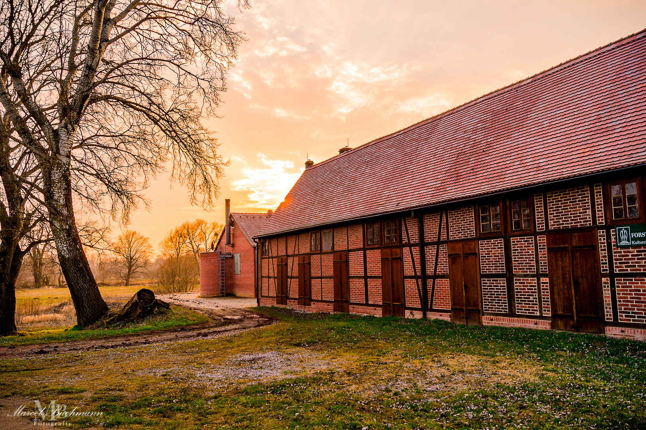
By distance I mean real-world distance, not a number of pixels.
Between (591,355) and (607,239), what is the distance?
2829mm

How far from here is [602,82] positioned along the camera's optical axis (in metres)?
10.8

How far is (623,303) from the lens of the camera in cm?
834

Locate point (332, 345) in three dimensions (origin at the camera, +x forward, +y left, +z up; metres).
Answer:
(9.30, -0.23, -3.08)

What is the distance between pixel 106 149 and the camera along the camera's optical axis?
41.6ft

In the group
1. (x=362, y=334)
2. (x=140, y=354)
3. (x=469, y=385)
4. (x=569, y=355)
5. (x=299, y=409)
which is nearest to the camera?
(x=299, y=409)

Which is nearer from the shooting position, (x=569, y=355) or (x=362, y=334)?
(x=569, y=355)

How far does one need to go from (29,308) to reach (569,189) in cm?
2801

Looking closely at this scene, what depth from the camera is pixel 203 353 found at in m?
8.82

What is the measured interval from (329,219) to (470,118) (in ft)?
22.2

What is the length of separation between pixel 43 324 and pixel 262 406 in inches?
699

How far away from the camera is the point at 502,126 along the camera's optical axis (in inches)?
500

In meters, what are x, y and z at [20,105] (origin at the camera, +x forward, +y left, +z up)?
(11.48, 8.82, 3.18)

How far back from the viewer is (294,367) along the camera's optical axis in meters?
7.15

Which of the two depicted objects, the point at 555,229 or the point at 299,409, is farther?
the point at 555,229

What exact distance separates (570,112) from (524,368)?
769 centimetres

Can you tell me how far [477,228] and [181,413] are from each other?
352 inches

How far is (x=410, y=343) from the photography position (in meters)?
9.08

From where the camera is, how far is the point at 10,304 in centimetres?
1318

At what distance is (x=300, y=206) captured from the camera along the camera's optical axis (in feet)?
68.1

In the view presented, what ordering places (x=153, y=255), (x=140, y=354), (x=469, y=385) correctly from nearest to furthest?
(x=469, y=385) < (x=140, y=354) < (x=153, y=255)

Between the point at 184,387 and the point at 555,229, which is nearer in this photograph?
the point at 184,387

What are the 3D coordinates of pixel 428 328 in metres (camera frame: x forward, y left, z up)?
(10.84, -2.89, -3.12)
